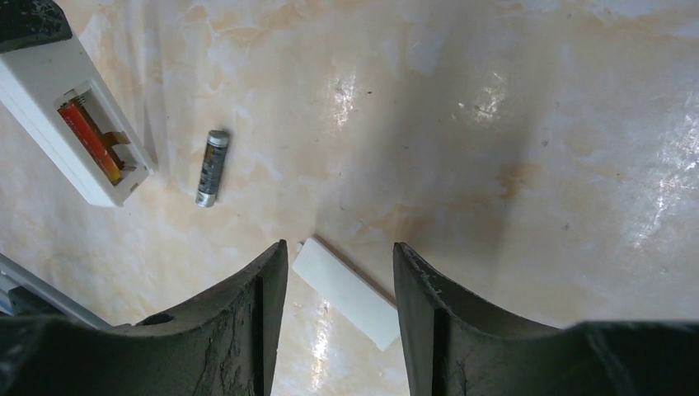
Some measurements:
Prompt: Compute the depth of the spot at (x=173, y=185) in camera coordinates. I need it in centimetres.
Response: 21.1 centimetres

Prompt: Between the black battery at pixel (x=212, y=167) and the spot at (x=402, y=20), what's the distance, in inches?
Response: 4.6 inches

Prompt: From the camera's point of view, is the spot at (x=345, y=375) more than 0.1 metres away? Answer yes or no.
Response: yes

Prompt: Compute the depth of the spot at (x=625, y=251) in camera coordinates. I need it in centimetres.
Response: 11.5 centimetres

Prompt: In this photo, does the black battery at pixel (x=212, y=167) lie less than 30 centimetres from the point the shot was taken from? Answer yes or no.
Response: yes

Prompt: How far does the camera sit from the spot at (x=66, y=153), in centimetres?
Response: 16.2 centimetres

